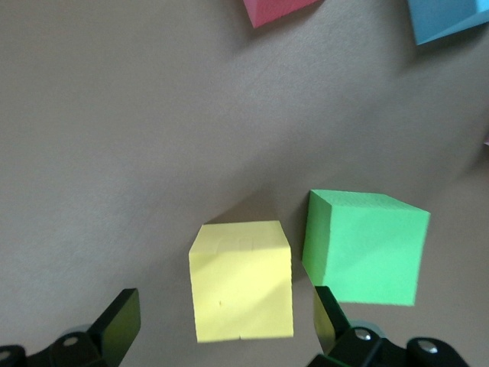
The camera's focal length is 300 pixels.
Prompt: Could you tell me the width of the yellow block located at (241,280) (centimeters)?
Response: Probably around 6.2 centimeters.

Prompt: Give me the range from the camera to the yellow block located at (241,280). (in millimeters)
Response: Approximately 182 millimeters.

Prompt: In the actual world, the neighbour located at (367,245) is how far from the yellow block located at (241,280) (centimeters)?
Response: ~8.0 centimeters

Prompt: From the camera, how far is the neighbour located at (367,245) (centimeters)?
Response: Its depth is about 18.0 centimeters.

